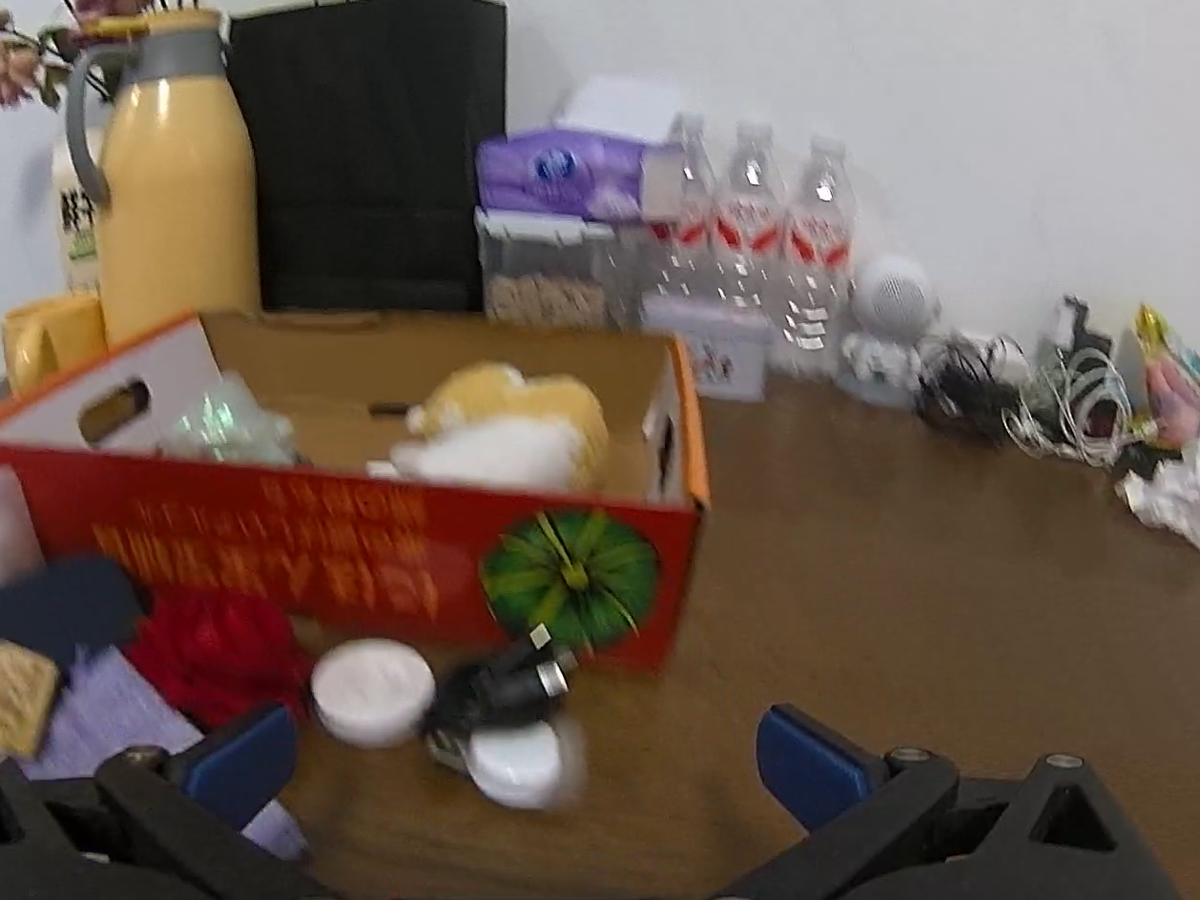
In the image, going from the orange box at pixel 344,547 to the white round lid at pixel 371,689, is the direction up or down? Return JSON.
=> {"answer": "down"}
Should the red flower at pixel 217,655 be moved right or left so that it lands in the horizontal middle of the photo? Return JSON.
=> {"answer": "right"}
If the orange box at pixel 344,547 had to go to where the red flower at pixel 217,655 is, what would the move be in the camera's left/right, up/down and forward/back directions? Answer in inches. Count right and up and forward as positive. Return JSON.
=> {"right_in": -1.2, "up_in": -1.3, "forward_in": -1.6}
Does the width of the white round lid exceed 0.7 inches? Return JSON.
=> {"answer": true}
